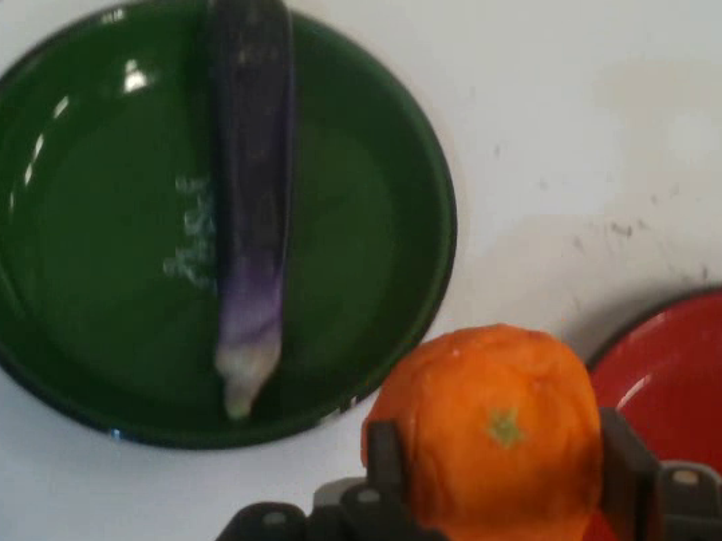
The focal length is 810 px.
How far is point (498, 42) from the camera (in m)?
0.445
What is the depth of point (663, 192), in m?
0.431
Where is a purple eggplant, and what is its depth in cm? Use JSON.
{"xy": [251, 201], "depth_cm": 35.8}
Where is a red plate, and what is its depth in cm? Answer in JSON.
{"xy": [709, 363], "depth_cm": 39.8}
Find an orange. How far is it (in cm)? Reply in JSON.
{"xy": [493, 443], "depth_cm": 16.5}
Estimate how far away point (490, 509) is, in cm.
16.2
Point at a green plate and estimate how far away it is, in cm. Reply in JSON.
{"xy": [40, 336], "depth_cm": 35.0}
